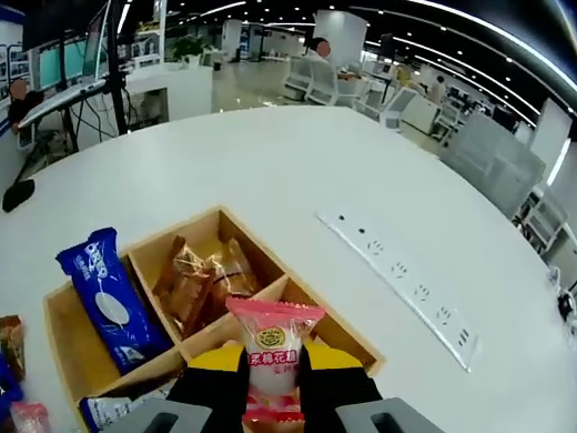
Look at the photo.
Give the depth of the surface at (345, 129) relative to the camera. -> The distance between the lens and the surface at (345, 129) is 24.7 in.
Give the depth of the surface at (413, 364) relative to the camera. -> The distance between the lens and the surface at (413, 364) is 6.7 in.
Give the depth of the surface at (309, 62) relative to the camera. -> The distance between the lens and the surface at (309, 62) is 92.7 in.
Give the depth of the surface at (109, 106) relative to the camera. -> The distance between the lens and the surface at (109, 106) is 42.3 in.
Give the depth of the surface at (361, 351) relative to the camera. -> The distance between the lens and the surface at (361, 351) is 5.6 in.
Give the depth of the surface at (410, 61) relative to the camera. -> The distance between the lens and the surface at (410, 61) is 142.9 in.
